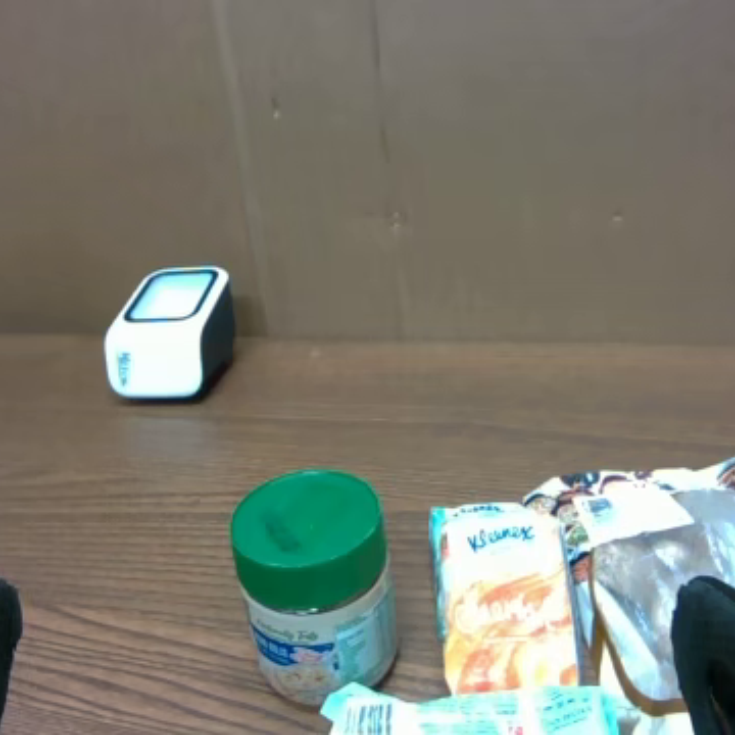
In which direction and by how much should the end effector translate sideways to align with the green-lidded jar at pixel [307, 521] (cm)? -> Left: 2.2 cm.
How far does the hand need to go straight ahead to be even with the green-lidded jar (cm)? -> 15.2 cm.
